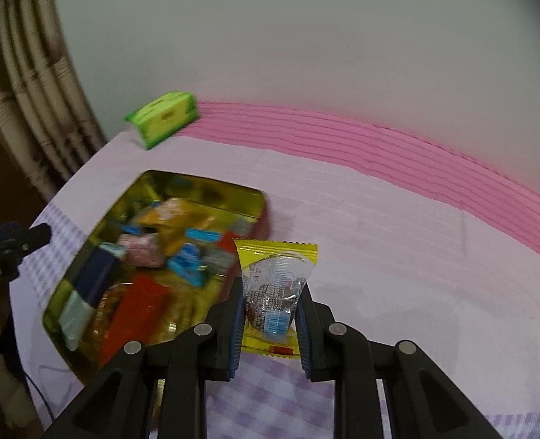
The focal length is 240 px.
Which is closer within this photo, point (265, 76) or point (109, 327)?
point (109, 327)

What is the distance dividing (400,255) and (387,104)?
268mm

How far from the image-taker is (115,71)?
529 mm

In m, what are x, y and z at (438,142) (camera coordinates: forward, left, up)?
(0.322, -0.298, 0.138)

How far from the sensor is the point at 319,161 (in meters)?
0.318

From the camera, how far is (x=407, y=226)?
236 mm

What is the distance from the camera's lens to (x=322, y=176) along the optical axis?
0.297 m

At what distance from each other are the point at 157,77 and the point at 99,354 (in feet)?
2.081

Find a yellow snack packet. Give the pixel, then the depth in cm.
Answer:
[275, 294], 10.1 cm

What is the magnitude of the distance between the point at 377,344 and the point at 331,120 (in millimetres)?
385

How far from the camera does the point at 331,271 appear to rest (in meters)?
0.216

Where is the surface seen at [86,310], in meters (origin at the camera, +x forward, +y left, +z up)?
(0.165, 0.179, -0.087)

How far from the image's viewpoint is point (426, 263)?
206 mm

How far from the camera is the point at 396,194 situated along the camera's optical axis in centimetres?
26.8

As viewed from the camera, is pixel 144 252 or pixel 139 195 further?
pixel 139 195

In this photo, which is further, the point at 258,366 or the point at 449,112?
the point at 449,112

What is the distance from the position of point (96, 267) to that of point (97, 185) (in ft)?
0.789

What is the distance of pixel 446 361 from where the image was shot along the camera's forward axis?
0.457 ft
